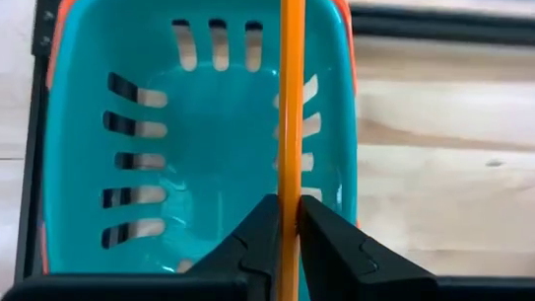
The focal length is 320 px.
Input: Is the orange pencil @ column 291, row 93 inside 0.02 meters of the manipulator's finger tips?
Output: No
